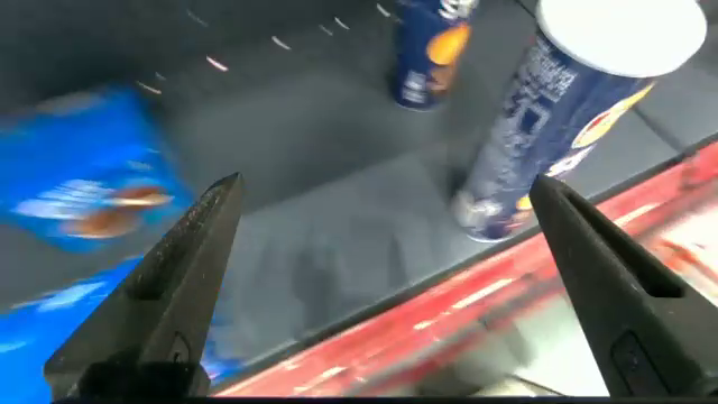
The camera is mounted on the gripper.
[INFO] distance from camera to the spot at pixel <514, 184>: 25.2 cm
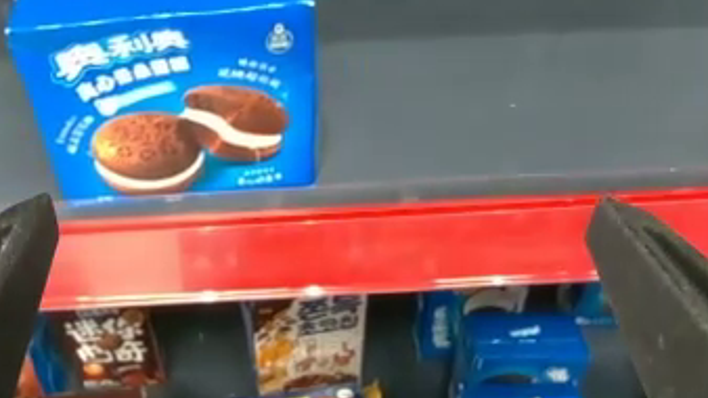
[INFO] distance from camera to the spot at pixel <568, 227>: 27.1 cm
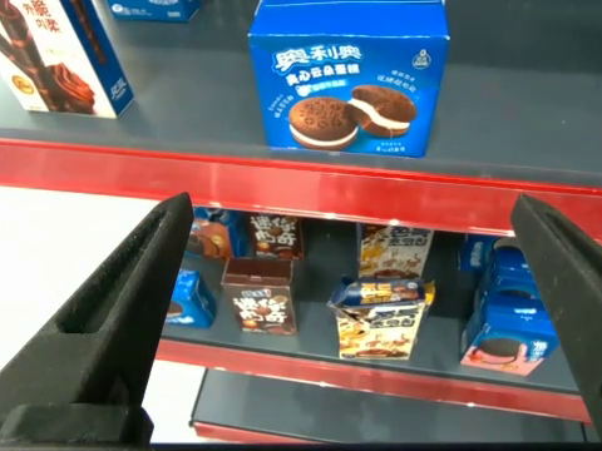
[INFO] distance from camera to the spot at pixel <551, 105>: 28.9 cm
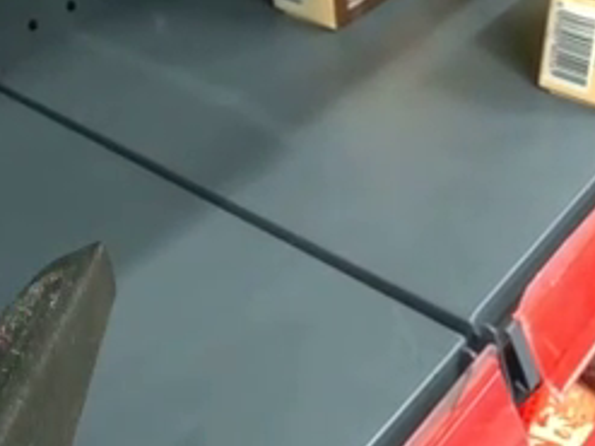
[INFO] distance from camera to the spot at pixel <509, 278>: 29.0 cm
